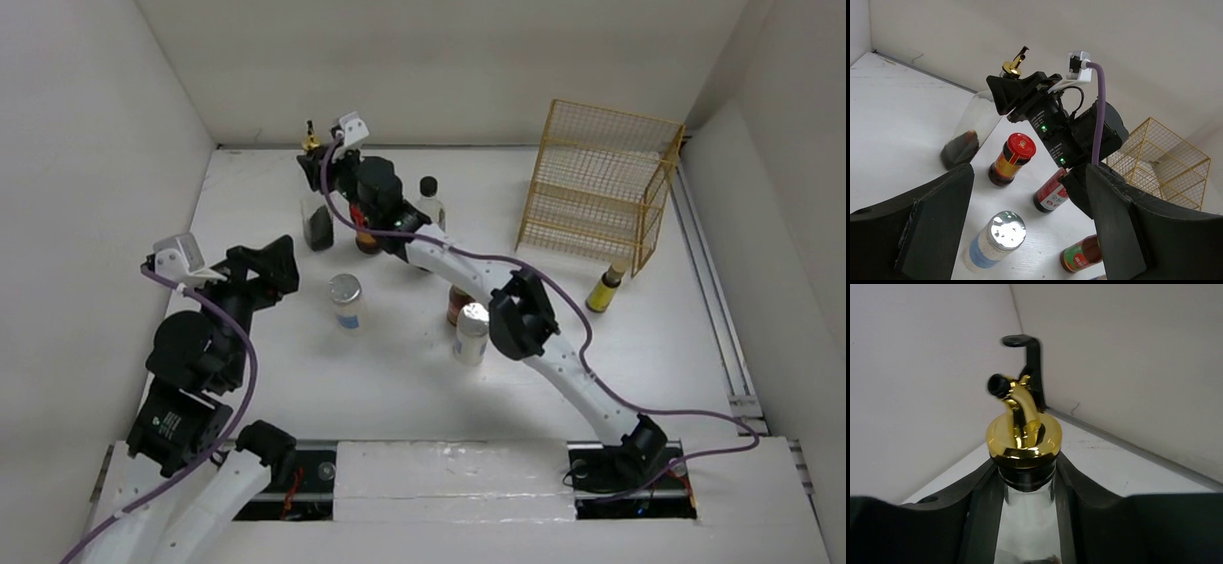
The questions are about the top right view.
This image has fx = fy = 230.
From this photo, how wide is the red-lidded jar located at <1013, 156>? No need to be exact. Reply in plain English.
My estimate is 5 centimeters.
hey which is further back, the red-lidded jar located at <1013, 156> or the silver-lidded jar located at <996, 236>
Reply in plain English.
The red-lidded jar.
